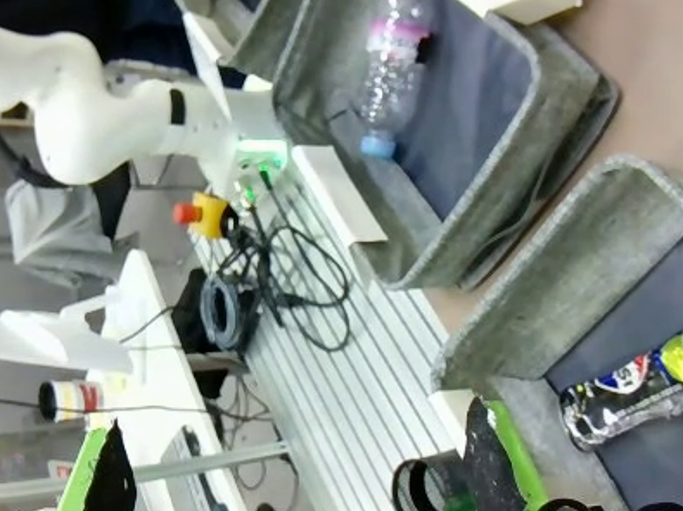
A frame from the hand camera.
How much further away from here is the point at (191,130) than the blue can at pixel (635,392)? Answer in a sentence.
With the blue can at pixel (635,392) set to zero depth, the point at (191,130) sits at 56.4 centimeters.

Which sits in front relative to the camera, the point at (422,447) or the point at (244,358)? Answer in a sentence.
Of the point at (244,358) and the point at (422,447), the one nearer the lens is the point at (422,447).

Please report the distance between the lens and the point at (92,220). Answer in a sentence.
The distance from the camera to the point at (92,220) is 263.8 centimeters.

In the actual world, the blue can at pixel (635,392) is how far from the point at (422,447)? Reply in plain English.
Straight-line distance, the blue can at pixel (635,392) to the point at (422,447): 44.3 centimeters.

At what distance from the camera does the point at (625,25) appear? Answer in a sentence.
Measured from the camera, the point at (625,25) is 42.3 centimeters away.

